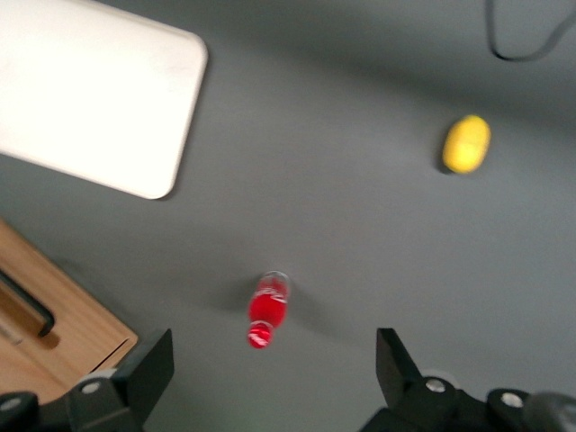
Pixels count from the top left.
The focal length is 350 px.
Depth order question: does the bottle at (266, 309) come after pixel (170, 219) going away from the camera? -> No
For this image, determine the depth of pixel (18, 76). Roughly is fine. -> 55cm
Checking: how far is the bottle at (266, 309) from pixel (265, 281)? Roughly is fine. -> 9cm
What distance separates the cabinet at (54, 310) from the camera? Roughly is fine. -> 53cm
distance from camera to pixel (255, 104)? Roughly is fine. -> 55cm
